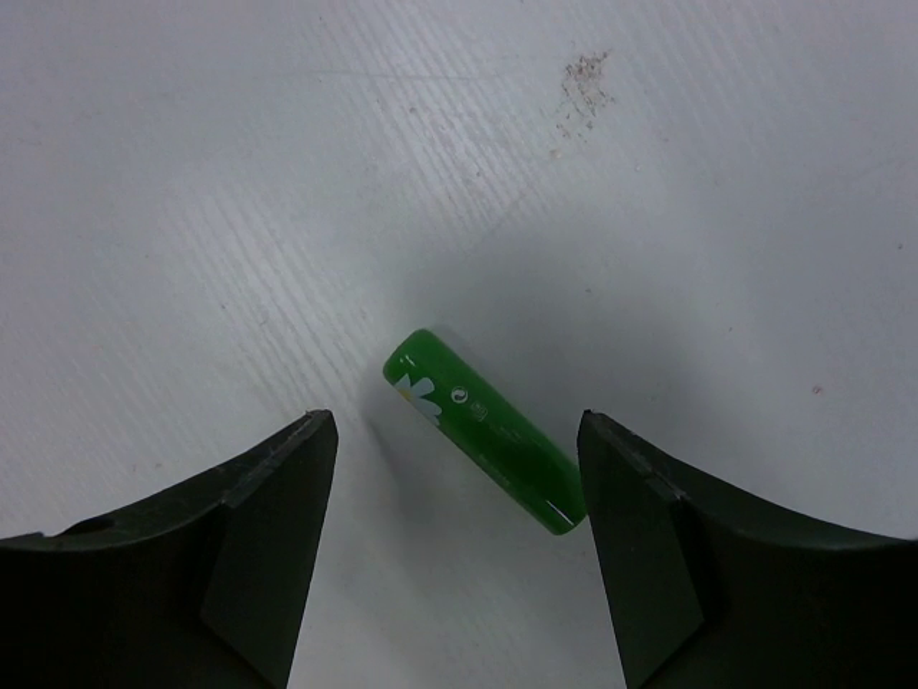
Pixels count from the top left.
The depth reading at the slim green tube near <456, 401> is 150 mm.
